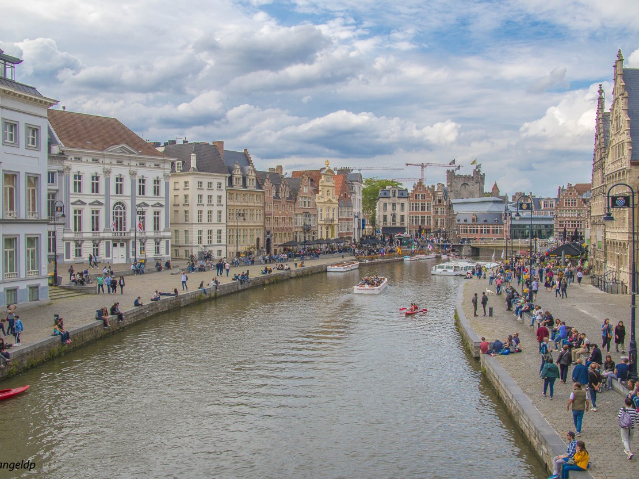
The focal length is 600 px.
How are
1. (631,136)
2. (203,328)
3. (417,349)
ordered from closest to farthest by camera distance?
(417,349) → (203,328) → (631,136)

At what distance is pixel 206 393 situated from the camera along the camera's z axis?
70.5 ft

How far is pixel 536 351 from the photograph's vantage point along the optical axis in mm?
23924

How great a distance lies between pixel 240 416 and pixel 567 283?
38546 millimetres

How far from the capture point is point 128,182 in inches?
2329

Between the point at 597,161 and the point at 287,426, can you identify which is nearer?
the point at 287,426

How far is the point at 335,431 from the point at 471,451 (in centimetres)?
397

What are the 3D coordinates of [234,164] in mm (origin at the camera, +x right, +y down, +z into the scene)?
(-11133, -9918, 78413)

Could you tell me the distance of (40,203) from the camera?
33.1 meters

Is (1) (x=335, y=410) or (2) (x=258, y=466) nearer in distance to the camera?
(2) (x=258, y=466)

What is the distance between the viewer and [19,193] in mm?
31303

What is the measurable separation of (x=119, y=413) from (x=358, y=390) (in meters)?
8.21

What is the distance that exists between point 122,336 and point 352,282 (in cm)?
3178

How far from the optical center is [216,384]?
22.5m

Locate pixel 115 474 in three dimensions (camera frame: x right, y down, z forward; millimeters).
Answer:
(-5148, 5931, 15025)

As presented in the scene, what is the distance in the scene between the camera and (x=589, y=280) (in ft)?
172

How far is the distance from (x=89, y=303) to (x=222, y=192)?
38775mm

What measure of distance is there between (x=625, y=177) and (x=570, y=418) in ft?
105

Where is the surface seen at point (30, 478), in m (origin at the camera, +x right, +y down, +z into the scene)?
(-7.21, 5.95, 14.85)

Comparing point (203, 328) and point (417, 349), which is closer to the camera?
point (417, 349)

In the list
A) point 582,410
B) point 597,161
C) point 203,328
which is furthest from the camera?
point 597,161

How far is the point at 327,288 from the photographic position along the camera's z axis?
54123 mm

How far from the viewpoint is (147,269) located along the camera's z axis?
54.1 meters
